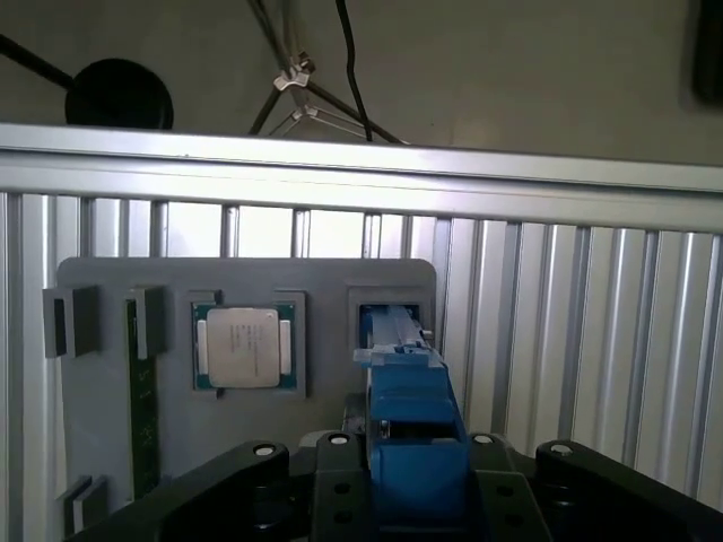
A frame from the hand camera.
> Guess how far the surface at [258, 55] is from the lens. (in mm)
1027
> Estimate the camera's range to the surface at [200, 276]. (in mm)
239
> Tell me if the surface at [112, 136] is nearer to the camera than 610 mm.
yes
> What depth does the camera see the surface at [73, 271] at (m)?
0.235
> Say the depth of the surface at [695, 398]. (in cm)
25.9
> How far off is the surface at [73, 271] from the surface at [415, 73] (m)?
0.965
